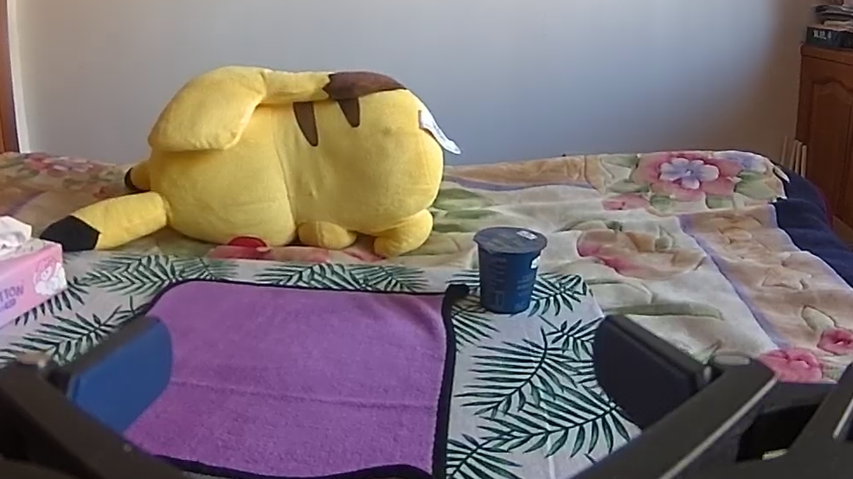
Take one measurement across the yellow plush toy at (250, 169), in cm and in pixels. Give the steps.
True size ≈ 21.5 cm
Opposite edges: (249, 236), (252, 68)
Apparent size = sqrt((252 - 249)^2 + (236 - 68)^2) = 168 px
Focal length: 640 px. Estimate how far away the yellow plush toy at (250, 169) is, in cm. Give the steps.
Depth = focal length * true size / apparent size = 640 * 21.5 / 168 = 81.9 cm
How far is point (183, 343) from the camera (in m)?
0.511
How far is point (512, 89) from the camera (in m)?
1.769
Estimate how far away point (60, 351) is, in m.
0.486
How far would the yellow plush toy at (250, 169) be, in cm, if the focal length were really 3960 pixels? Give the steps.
Depth = focal length * true size / apparent size = 3960 * 21.5 / 168 = 506.8 cm
